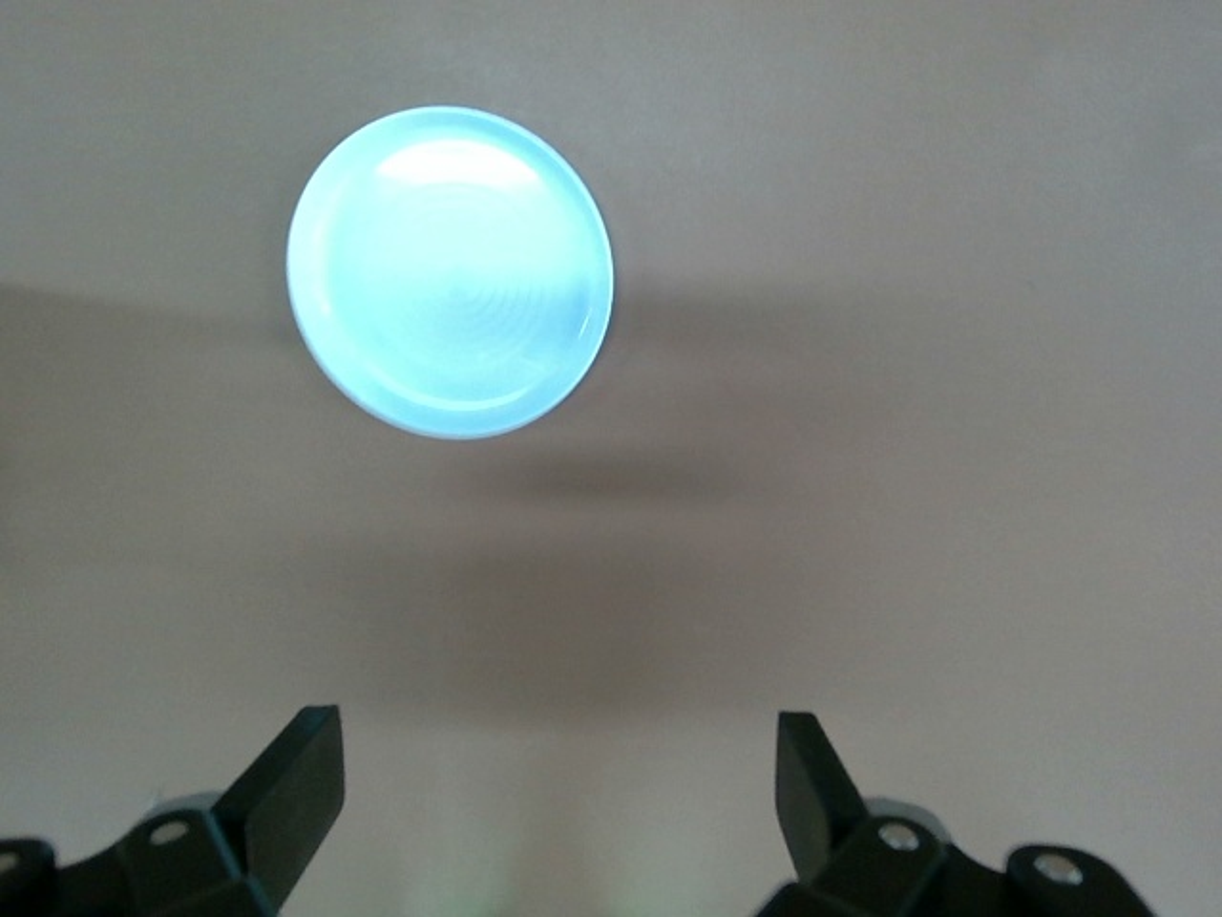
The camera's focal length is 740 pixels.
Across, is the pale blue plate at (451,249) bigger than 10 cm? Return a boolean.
true

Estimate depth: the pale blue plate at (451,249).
43.3 cm

